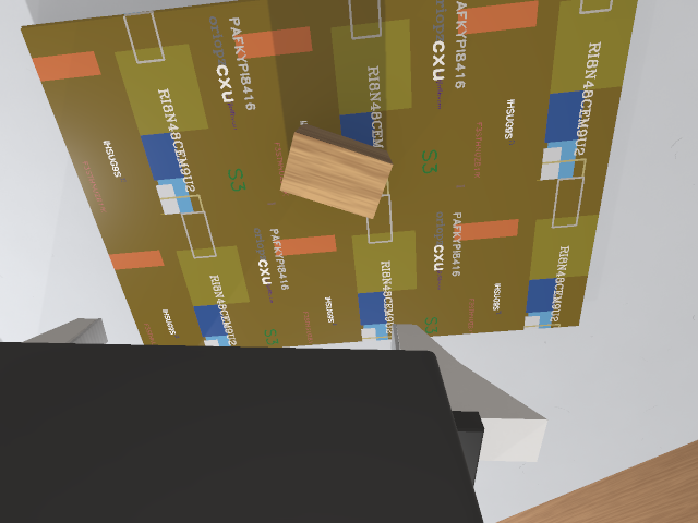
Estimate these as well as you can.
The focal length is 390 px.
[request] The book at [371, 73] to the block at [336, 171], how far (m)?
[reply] 0.047 metres
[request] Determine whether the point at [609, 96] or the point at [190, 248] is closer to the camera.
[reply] The point at [609, 96]
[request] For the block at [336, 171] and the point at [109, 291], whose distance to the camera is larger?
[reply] The point at [109, 291]
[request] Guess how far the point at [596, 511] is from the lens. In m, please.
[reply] 1.254 metres
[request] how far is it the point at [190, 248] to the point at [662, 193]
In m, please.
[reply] 0.235 metres
